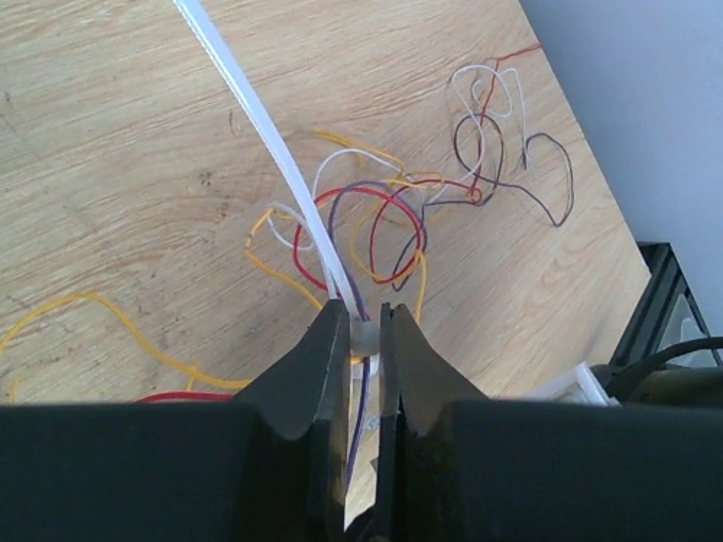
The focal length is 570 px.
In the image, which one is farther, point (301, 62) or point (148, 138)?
point (301, 62)

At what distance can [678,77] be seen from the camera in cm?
61.4

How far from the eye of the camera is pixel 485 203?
49.2 cm

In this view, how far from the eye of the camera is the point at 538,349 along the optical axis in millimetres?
506

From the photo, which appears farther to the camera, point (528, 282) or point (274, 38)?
point (528, 282)

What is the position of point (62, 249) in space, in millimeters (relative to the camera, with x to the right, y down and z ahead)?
(-143, -10, 269)

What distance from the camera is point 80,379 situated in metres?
0.265

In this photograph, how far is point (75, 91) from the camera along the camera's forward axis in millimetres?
285

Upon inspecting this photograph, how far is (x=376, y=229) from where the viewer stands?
0.404 meters

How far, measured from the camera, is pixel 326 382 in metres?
0.090

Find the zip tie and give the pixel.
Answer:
[236, 84]

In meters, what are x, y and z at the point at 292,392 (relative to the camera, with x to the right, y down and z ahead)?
(-0.010, 0.018, 0.086)

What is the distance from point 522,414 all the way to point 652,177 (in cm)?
75.7

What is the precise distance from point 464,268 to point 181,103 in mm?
250

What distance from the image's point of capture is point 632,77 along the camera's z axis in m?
0.643

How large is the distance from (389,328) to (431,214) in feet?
1.088

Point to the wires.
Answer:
(368, 188)

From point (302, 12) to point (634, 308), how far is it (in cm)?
48.2

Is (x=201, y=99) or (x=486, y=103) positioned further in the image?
(x=486, y=103)
